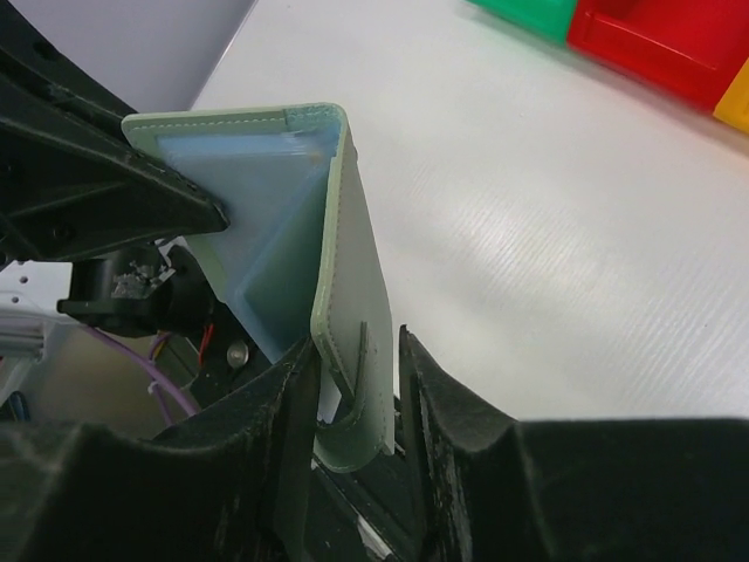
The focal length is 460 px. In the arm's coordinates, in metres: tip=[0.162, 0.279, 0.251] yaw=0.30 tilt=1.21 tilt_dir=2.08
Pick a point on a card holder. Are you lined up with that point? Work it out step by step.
Card holder: at (293, 266)
Where the gripper would land, going straight down: (358, 344)
Gap right in the image ~ -0.025 m
Gap up in the image ~ 0.030 m
Image right, in the arm's axes = (cos(yaw), sin(yaw)) = (cos(0.30), sin(0.30)) = (0.955, 0.296)
Image up, in the arm's axes = (-sin(yaw), cos(yaw)) = (-0.296, 0.955)
Move = gap right * image right + gap up * image up = -0.025 * (0.955, 0.296) + 0.030 * (-0.296, 0.955) = (-0.033, 0.021) m
Target = tip + move = (0.162, 0.279) + (-0.033, 0.021) = (0.129, 0.300) m
Length of the move = sqrt((-0.033)**2 + 0.021**2) = 0.039 m
Lined up (within 0.02 m)? 0.039 >= 0.02, so no
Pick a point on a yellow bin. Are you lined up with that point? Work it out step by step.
Yellow bin: at (732, 98)
Where the gripper would land, going straight down: (358, 344)
Gap right in the image ~ 0.157 m
Gap up in the image ~ 0.165 m
Image right, in the arm's axes = (cos(yaw), sin(yaw)) = (cos(0.30), sin(0.30)) = (0.955, 0.296)
Image up, in the arm's axes = (-sin(yaw), cos(yaw)) = (-0.296, 0.955)
Move = gap right * image right + gap up * image up = 0.157 * (0.955, 0.296) + 0.165 * (-0.296, 0.955) = (0.101, 0.204) m
Target = tip + move = (0.162, 0.279) + (0.101, 0.204) = (0.263, 0.483) m
Length of the move = sqrt(0.101**2 + 0.204**2) = 0.228 m
Lined up (within 0.02 m)? 0.228 >= 0.02, so no
